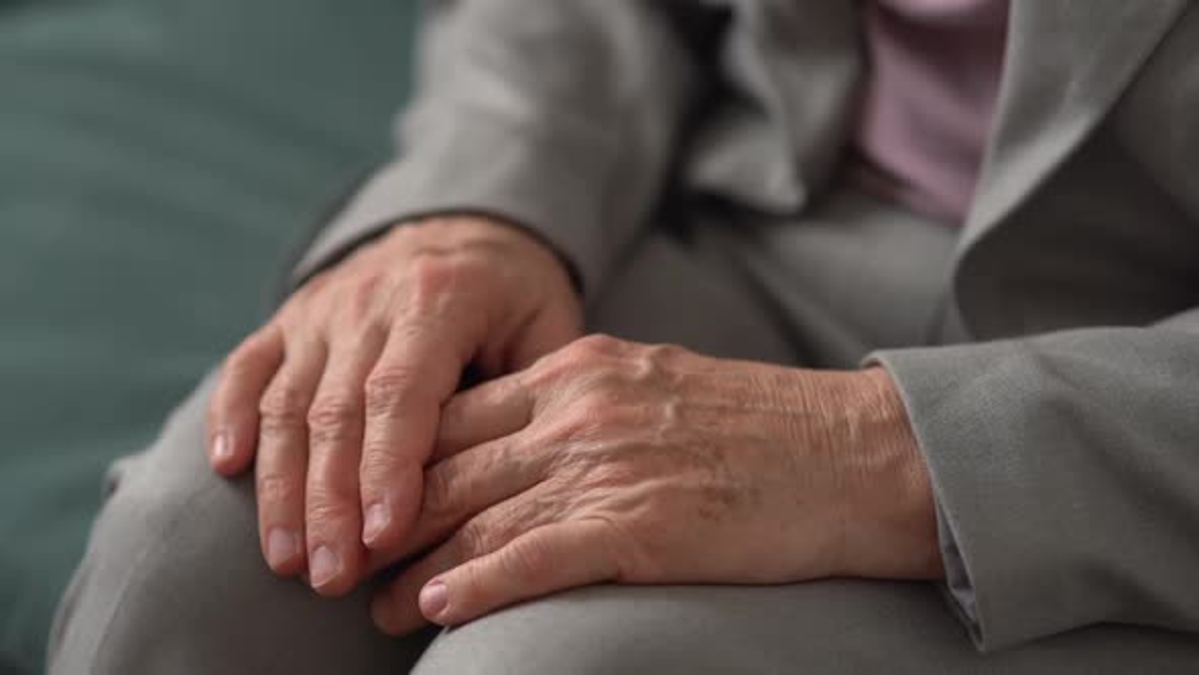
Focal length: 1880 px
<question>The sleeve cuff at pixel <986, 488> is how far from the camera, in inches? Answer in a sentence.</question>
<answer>It's 23 inches away.</answer>
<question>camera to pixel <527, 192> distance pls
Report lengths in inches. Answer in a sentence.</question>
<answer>Its depth is about 29 inches.</answer>
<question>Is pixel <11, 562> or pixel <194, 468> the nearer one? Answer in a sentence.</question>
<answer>Pixel <194, 468> is closest.</answer>
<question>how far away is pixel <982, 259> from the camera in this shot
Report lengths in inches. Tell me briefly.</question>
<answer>About 27 inches.</answer>
